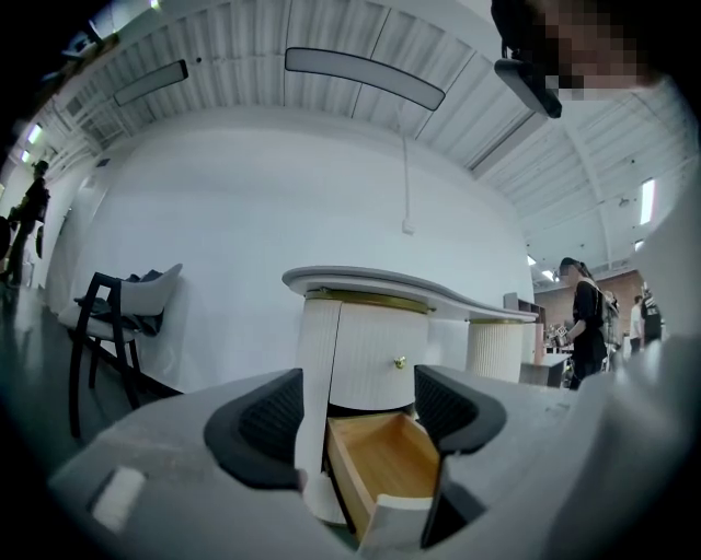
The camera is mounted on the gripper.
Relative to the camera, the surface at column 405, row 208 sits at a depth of 109 cm.
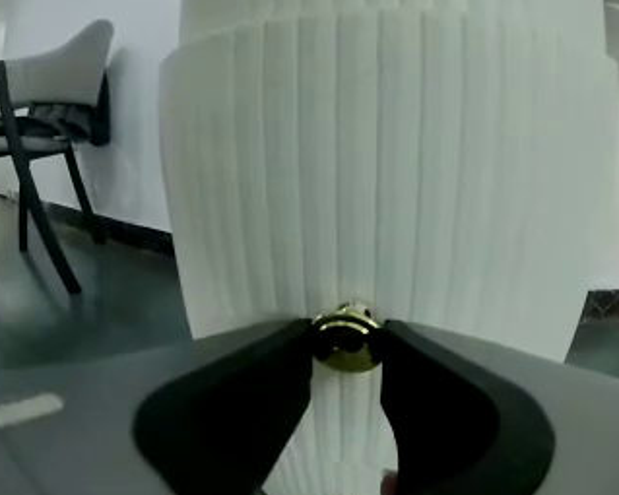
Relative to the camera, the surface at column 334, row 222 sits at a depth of 10 cm.
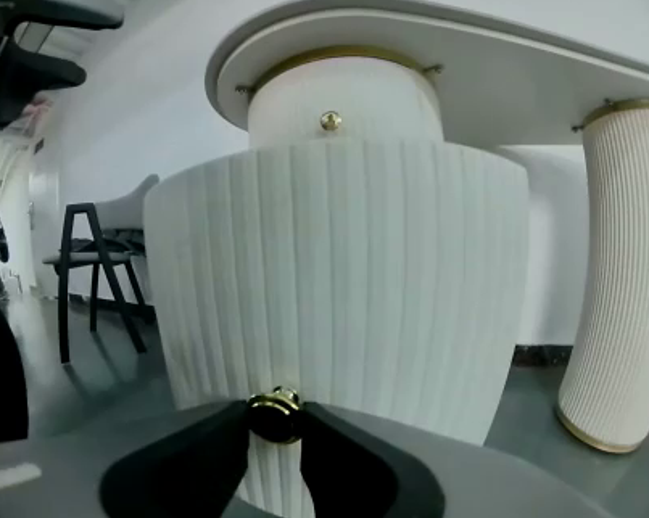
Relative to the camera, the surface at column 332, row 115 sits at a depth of 30 cm.
